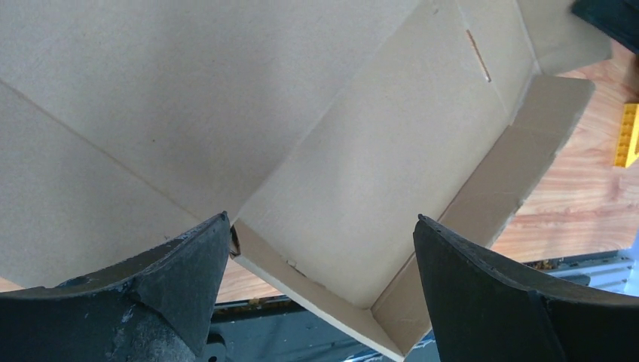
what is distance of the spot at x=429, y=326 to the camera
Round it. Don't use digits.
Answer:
twenty-seven centimetres
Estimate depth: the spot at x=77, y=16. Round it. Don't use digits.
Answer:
sixteen centimetres
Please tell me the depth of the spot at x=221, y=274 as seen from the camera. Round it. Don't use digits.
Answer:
fourteen centimetres
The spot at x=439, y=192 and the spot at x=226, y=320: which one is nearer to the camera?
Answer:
the spot at x=226, y=320
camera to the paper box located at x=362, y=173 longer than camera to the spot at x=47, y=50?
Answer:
yes
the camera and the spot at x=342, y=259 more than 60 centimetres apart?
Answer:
no
